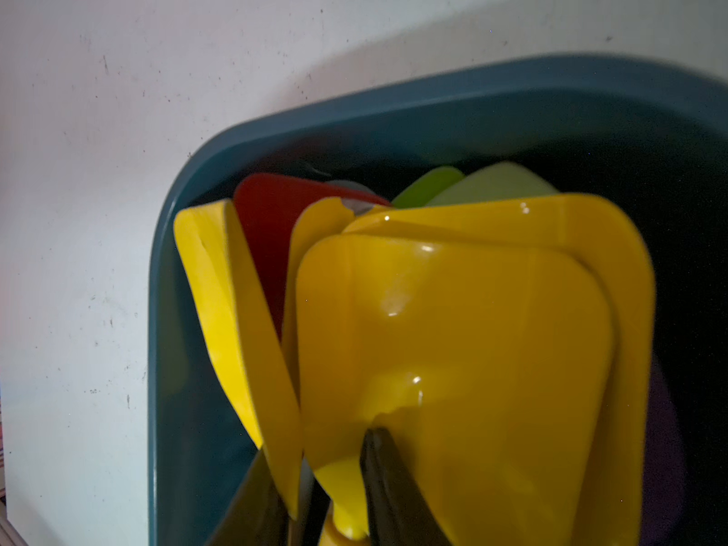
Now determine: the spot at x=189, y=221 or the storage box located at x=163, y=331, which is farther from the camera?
The storage box located at x=163, y=331 is further.
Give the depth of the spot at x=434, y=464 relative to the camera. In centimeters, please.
Roughly 8.1 cm from the viewpoint.
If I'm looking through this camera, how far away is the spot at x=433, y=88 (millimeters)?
Depth: 66 mm.
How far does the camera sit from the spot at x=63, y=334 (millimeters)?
286 mm, roughly.
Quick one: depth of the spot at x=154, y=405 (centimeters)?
It's 11.4 cm away.
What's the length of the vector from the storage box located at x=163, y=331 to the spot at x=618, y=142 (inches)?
About 5.8 in.
